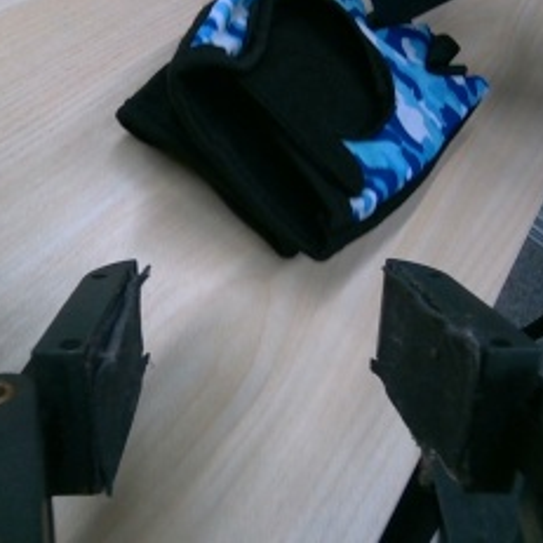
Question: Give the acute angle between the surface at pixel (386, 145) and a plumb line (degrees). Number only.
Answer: 84

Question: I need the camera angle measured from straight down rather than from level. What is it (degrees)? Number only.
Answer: 34

